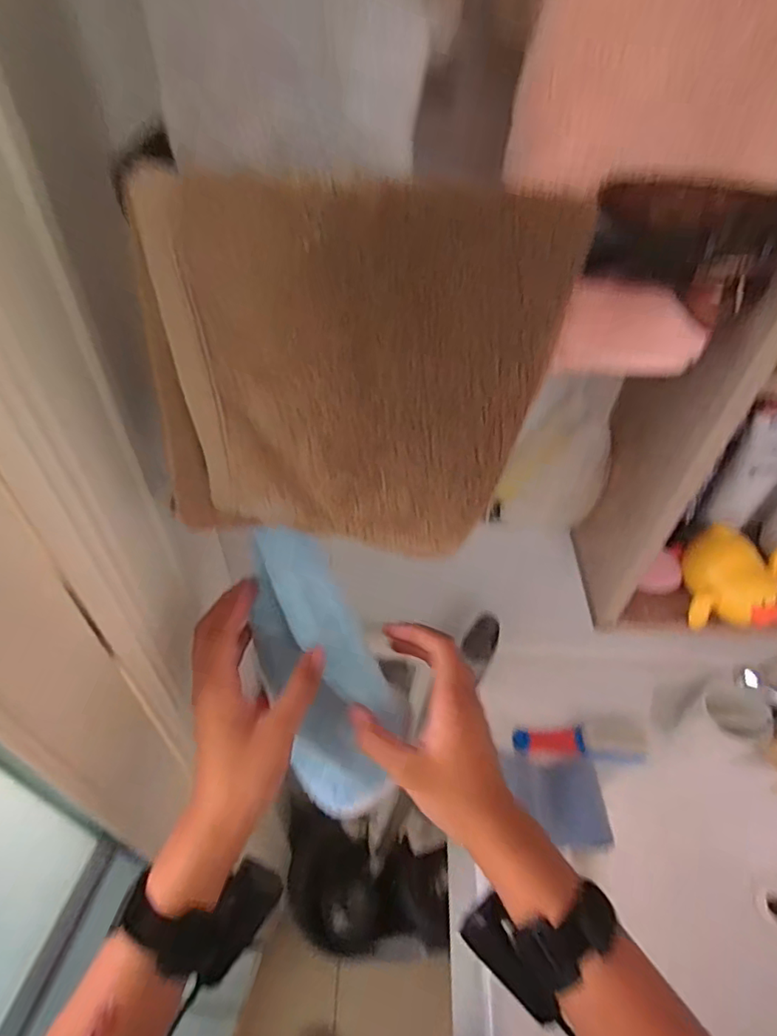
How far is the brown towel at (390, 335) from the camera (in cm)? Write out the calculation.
Edges: (126, 214), (595, 214)
True span ≈ 20.9 cm
Apparent span = 595 - 126 = 469 px
Focal length ≈ 550 px
Depth = focal length · true span / apparent span = 550 · 20.9 / 469 = 24.5 cm
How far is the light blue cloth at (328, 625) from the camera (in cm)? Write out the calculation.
Edges: (265, 527), (363, 816)
True span ≈ 22.7 cm
Apparent span = √((363 - 265)² + (816 - 527)²) = 305 px
Depth = focal length · true span / apparent span = 550 · 22.7 / 305 = 40.9 cm
